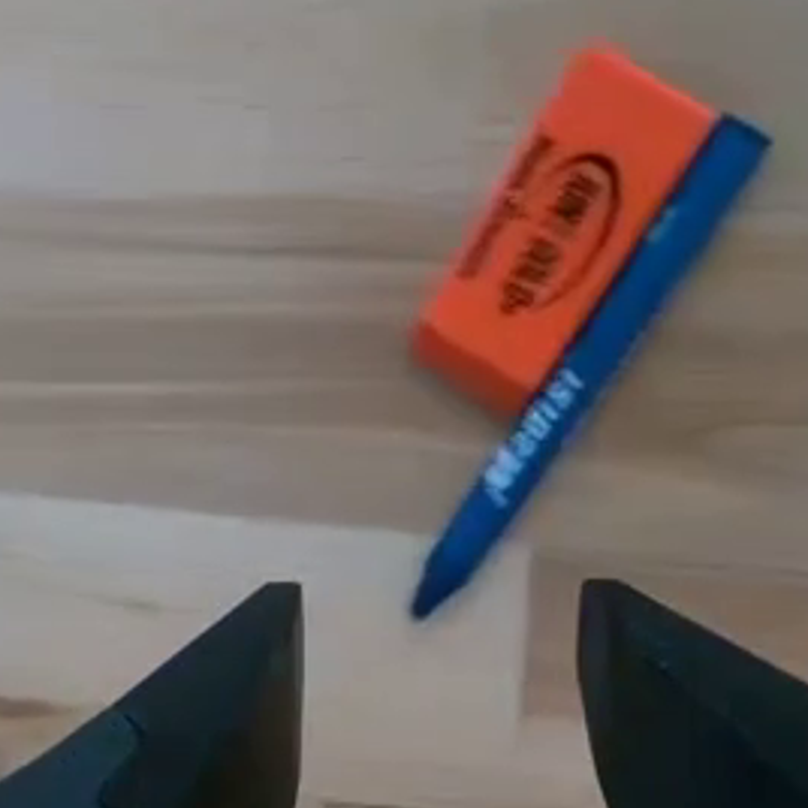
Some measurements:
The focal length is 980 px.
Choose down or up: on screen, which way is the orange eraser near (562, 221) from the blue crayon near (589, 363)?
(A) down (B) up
(B)
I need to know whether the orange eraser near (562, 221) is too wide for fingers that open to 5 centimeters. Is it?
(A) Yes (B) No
(B)
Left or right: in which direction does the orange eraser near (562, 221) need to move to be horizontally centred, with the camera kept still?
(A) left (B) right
(A)
